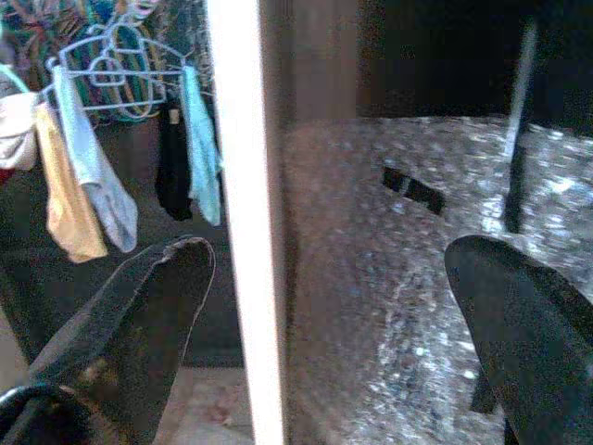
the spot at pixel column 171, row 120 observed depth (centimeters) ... 73.3
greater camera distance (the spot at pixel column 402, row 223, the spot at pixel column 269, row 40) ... spot at pixel column 402, row 223
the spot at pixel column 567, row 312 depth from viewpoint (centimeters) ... 6.3
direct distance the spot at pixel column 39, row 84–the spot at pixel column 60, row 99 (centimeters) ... 11.6
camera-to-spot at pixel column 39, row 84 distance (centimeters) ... 63.5
